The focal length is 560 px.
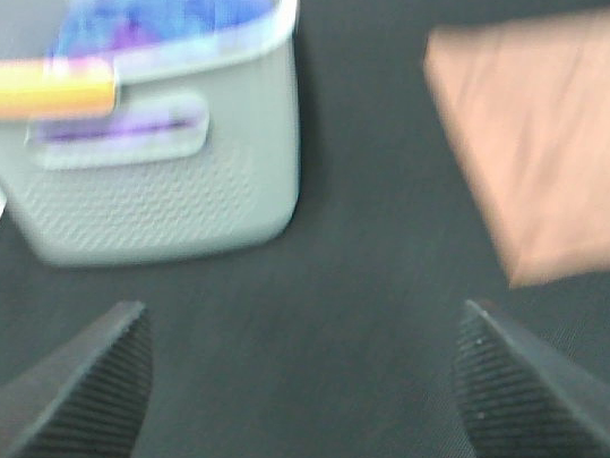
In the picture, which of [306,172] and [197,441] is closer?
[197,441]

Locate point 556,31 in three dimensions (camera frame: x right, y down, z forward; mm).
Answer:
(304, -239, 671)

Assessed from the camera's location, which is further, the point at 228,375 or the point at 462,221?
the point at 462,221

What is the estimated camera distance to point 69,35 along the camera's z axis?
514 mm

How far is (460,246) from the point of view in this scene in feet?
1.567

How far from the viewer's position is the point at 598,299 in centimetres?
43.9

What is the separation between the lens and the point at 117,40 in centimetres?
47.5

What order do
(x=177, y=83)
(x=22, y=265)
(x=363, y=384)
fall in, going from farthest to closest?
(x=22, y=265) > (x=363, y=384) > (x=177, y=83)

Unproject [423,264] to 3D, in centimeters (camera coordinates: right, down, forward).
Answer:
(9.9, 2.9, 46.7)

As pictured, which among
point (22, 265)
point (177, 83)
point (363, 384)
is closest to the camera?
point (177, 83)

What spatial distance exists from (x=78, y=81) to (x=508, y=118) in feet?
1.407

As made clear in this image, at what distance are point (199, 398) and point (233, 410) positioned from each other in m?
0.026

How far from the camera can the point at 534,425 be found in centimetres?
8.7

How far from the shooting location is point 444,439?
377mm

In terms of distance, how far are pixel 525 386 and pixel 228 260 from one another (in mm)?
404

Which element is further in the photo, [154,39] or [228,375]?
[154,39]

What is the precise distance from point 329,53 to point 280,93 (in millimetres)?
312

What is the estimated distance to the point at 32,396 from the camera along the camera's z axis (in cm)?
7.9

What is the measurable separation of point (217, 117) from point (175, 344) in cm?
17.7

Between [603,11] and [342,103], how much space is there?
364 mm

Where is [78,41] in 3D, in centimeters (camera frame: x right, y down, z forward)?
(-20.7, -17.2, 50.5)

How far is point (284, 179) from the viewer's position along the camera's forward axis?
0.456m

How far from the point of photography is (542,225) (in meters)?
0.487
